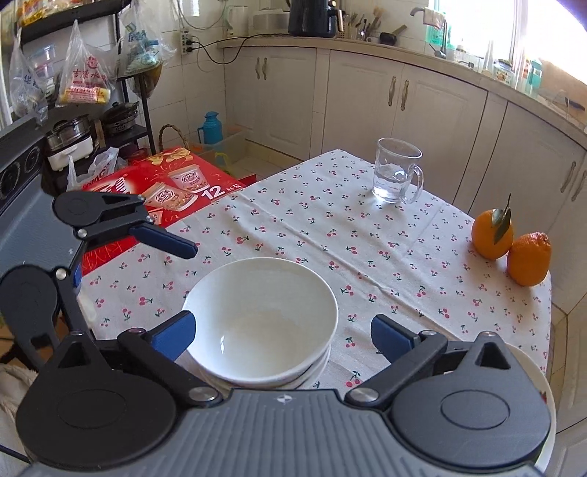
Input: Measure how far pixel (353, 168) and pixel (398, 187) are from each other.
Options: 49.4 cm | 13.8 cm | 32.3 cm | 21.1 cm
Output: 13.8 cm
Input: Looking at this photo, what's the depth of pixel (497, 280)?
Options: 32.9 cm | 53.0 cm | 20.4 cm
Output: 32.9 cm
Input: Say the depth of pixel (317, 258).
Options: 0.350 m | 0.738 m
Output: 0.350 m
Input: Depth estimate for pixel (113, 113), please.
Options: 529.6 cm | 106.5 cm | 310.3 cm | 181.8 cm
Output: 106.5 cm
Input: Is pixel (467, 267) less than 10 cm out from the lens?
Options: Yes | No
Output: No
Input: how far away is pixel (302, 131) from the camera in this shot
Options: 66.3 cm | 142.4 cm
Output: 142.4 cm
